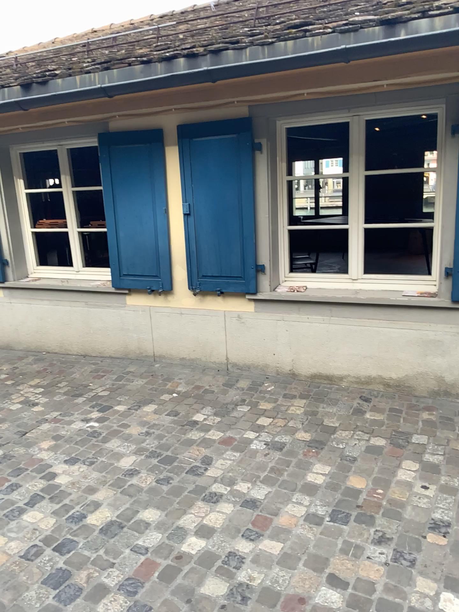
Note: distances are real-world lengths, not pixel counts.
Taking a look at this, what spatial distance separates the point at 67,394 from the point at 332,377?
1978 millimetres

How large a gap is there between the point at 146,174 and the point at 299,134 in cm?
122

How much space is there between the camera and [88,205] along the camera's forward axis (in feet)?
14.9

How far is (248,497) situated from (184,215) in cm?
219

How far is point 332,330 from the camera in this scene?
3658 mm

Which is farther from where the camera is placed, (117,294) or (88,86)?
(117,294)

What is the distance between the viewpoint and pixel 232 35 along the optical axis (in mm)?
3363

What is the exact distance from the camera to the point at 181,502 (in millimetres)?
2461

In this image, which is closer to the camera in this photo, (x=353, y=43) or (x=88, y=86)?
(x=353, y=43)

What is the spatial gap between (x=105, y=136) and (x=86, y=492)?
8.83 ft

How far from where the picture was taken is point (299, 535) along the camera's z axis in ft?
7.21

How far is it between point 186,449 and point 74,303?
2170 millimetres

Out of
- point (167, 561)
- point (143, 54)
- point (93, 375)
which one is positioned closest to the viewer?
point (167, 561)

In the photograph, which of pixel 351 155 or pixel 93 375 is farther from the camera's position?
pixel 93 375

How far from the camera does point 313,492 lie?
248cm

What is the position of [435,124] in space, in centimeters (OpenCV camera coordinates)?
(135, -115, 333)

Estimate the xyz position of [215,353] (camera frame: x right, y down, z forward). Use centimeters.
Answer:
(-11, 44, 410)

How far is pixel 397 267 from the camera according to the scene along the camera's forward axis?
11.9 ft

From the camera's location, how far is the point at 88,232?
4.62m

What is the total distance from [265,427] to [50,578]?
149 centimetres

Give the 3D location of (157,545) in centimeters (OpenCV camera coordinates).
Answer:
(-30, 106, 218)

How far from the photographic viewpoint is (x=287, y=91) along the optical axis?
313 centimetres

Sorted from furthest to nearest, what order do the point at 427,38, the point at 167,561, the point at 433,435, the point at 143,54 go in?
the point at 143,54 > the point at 433,435 > the point at 427,38 > the point at 167,561
